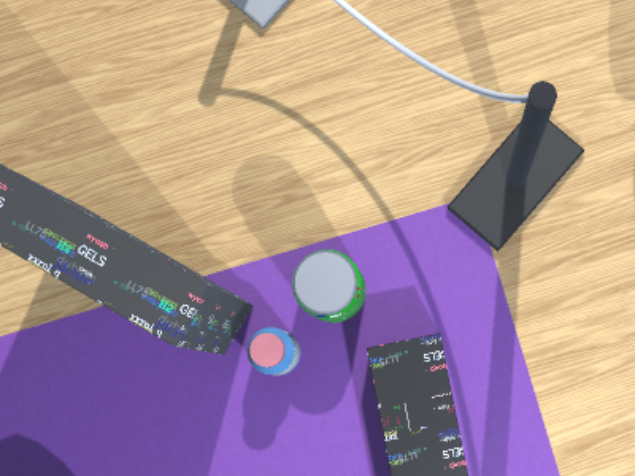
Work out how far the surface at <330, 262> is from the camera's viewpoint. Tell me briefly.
1.40 meters.
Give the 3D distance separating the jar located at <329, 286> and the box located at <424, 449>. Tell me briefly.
About 0.17 meters.
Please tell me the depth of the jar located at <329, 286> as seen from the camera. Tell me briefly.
1.40 meters from the camera.
